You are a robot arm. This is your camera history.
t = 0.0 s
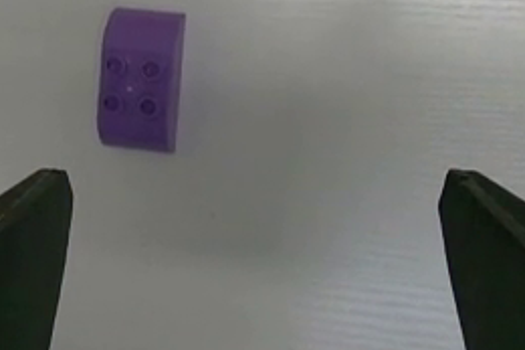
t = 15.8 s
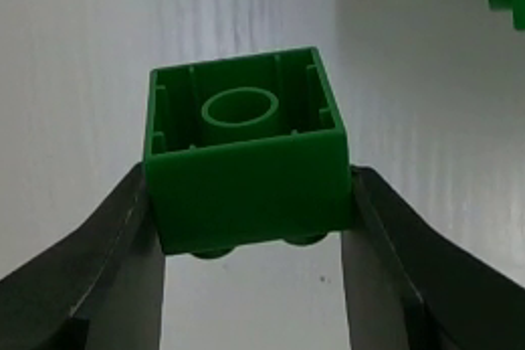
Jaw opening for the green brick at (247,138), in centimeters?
around 3.2 centimeters
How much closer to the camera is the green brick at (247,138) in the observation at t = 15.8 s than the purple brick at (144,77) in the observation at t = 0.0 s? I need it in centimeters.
20.3 centimeters
